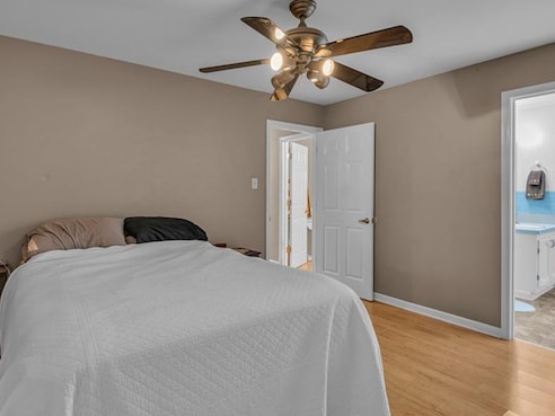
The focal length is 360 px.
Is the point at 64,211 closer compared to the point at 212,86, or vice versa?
the point at 64,211

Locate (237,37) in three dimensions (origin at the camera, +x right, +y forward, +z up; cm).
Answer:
(-31, 277, 132)

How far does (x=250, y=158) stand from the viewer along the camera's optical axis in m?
4.20

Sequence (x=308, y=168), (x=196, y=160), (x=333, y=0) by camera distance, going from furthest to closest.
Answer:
(x=308, y=168) > (x=196, y=160) > (x=333, y=0)

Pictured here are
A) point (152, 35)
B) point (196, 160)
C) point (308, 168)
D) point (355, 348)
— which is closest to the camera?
point (355, 348)

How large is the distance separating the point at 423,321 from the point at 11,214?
12.4 ft

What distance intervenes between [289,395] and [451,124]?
10.1 feet

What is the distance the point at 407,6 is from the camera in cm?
235

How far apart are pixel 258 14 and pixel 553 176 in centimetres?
466

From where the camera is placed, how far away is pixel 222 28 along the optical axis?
103 inches

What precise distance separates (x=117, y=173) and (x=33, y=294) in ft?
5.95

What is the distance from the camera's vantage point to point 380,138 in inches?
167

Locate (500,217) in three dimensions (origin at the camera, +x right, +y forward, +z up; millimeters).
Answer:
(1938, 3329, -75)

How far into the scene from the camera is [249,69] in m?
3.49

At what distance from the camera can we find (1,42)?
2.64 metres

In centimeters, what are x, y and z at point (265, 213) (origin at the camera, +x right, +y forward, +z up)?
(-15, 436, -6)

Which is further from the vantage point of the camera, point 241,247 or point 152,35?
point 241,247

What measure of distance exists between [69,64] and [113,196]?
1.18m

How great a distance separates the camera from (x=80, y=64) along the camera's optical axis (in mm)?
3005

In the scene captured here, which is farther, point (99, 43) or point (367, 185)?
point (367, 185)

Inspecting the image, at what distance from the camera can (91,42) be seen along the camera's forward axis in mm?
2808

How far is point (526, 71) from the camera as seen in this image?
314 centimetres

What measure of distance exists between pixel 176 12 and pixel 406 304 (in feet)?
11.6
